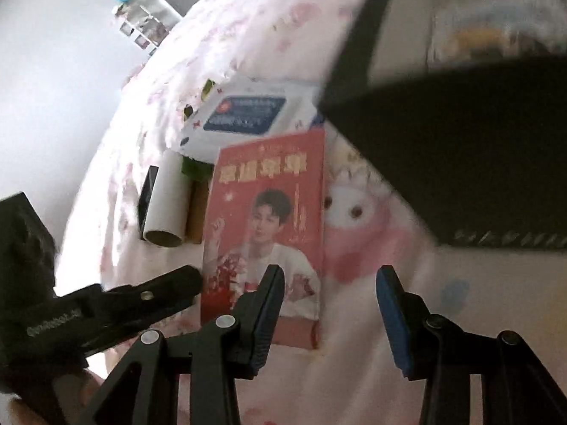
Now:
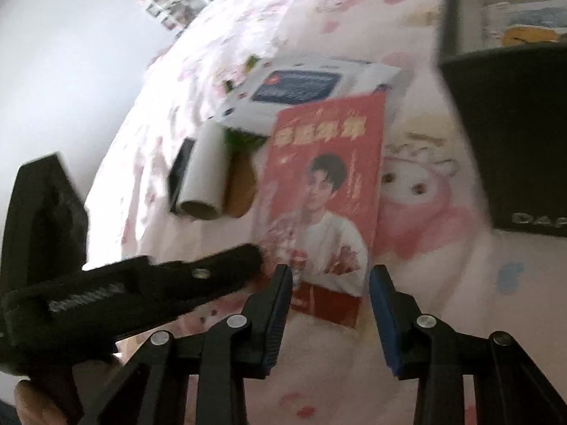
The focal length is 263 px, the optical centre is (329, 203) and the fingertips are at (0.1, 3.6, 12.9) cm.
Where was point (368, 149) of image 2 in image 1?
[311, 182]
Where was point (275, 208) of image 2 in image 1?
[224, 243]
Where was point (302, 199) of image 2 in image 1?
[250, 233]
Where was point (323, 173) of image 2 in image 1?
[269, 207]
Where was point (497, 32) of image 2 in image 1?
[443, 36]
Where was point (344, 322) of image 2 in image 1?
[299, 344]
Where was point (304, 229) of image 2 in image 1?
[255, 262]
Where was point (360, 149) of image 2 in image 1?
[303, 183]
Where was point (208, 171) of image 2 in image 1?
[169, 200]
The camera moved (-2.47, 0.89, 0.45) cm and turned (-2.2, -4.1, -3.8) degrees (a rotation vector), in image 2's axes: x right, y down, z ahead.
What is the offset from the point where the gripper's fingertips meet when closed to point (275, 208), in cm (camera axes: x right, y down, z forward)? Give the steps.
Match in image 1: (224, 243)
Lens distortion: too large to triangulate
Depth: about 16.7 cm
Right of the camera = (x - centre x) * depth / focal length = (275 - 329) * 16.7 / 263 = -3.4 cm
Down from the camera = (y - centre y) * depth / focal length = (208 - 203) * 16.7 / 263 = 0.3 cm
Offset = (right, down, depth) - fingertips = (-3.4, 0.3, 16.7) - (0.1, 3.6, 12.9) = (-3.5, -3.3, 3.8) cm
Would closing now pinch that exact spot? no
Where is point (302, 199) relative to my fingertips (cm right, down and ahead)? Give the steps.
Match in image 1: (250, 233)
Lens distortion: too large to triangulate
Depth: about 15.7 cm
Right of the camera = (x - centre x) * depth / focal length = (302 - 329) * 15.7 / 263 = -1.6 cm
Down from the camera = (y - centre y) * depth / focal length = (199 - 203) * 15.7 / 263 = -0.2 cm
Offset = (right, down, depth) - fingertips = (-1.6, -0.2, 15.7) - (0.1, 3.6, 12.9) = (-1.7, -3.8, 2.8) cm
Would closing now pinch that exact spot? no
